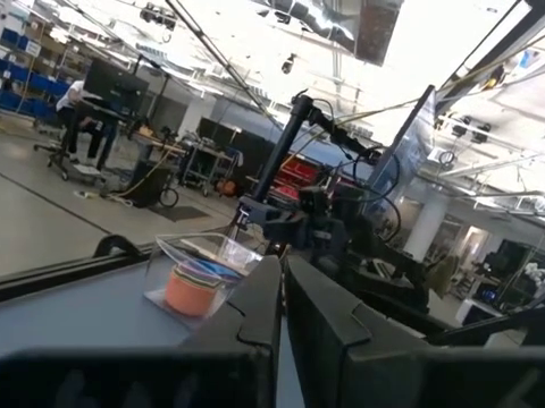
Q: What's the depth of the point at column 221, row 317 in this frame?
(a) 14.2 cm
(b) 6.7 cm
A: (b) 6.7 cm
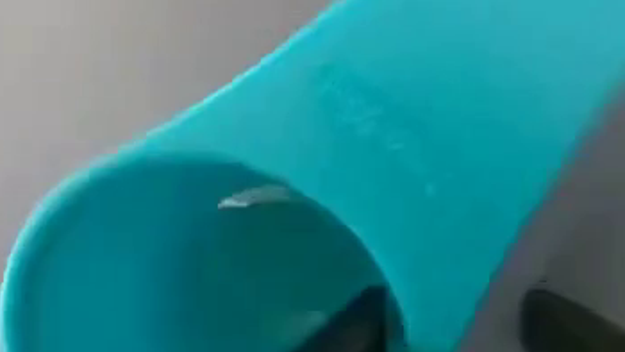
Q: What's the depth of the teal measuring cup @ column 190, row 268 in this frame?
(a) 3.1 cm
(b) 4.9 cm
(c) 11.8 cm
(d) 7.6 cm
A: (c) 11.8 cm
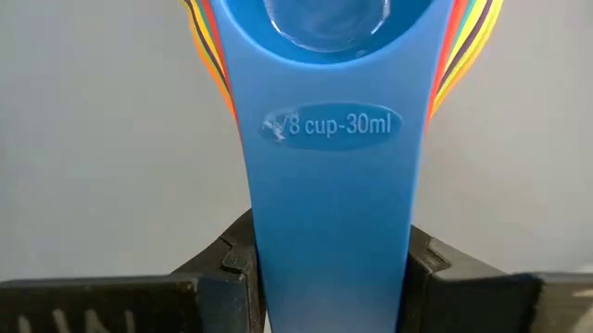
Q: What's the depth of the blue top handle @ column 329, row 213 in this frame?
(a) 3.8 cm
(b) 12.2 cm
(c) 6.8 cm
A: (c) 6.8 cm
